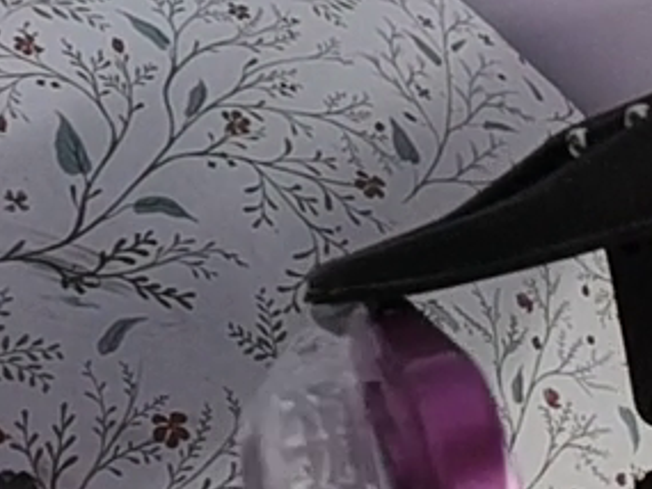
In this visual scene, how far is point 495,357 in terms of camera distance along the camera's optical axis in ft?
1.207

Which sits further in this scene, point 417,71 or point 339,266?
point 417,71

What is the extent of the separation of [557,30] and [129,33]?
1.289 ft

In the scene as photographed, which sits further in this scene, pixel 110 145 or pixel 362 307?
pixel 110 145

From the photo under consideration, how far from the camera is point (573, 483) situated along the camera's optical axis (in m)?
0.345

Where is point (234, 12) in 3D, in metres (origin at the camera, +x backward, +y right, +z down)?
(-0.420, -0.052, -0.129)

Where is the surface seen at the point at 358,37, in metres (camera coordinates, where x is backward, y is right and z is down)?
(-0.474, 0.020, -0.129)

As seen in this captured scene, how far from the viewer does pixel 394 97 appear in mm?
456

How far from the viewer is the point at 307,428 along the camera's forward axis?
3.38 inches

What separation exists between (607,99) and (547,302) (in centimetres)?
28.4

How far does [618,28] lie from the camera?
1.935 ft

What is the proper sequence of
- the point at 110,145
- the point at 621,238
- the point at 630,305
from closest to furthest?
1. the point at 621,238
2. the point at 630,305
3. the point at 110,145

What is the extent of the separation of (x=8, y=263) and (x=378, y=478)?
0.223 meters

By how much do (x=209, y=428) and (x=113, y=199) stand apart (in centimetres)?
9.9

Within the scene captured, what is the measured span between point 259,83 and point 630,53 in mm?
356

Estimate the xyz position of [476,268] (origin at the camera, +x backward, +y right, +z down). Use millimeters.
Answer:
(-113, 22, 4)

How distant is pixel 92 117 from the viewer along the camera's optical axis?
321 mm

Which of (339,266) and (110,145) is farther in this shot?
(110,145)

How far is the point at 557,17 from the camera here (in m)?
0.611

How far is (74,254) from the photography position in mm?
280

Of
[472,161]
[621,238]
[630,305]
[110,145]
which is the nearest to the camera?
[621,238]

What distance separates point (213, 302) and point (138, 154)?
7.4cm

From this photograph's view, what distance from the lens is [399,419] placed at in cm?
7.5
